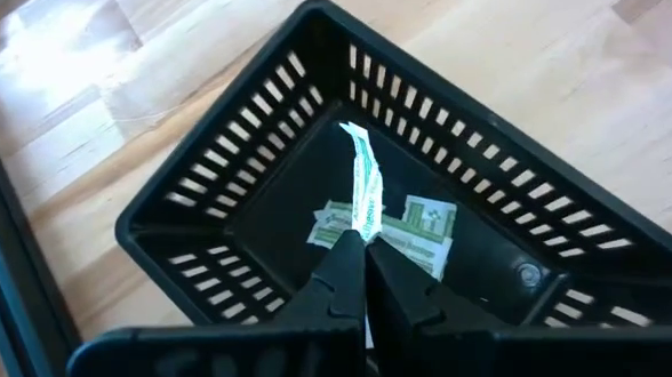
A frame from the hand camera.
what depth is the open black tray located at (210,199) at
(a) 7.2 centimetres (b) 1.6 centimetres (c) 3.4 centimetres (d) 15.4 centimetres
(d) 15.4 centimetres
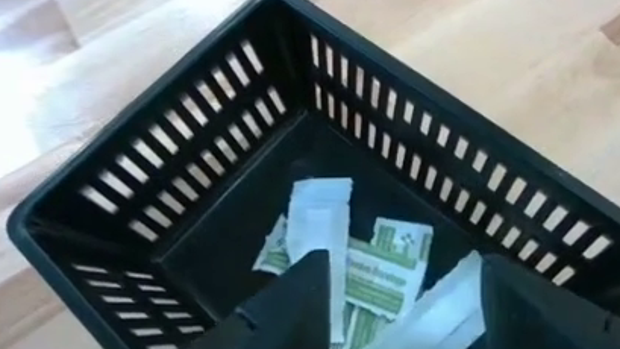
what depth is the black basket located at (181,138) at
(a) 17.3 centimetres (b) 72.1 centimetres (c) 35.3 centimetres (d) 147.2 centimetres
(a) 17.3 centimetres
